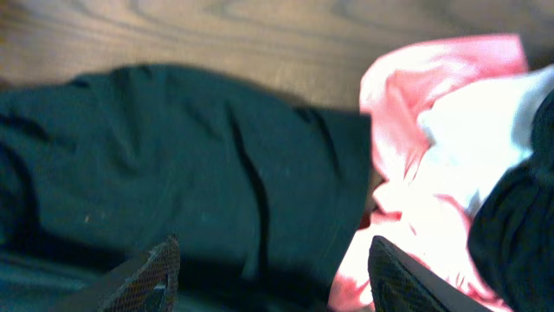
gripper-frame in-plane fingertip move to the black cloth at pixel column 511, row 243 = right by 15.7 cm, then down by 5.9 cm
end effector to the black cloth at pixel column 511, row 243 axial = 7.3 cm
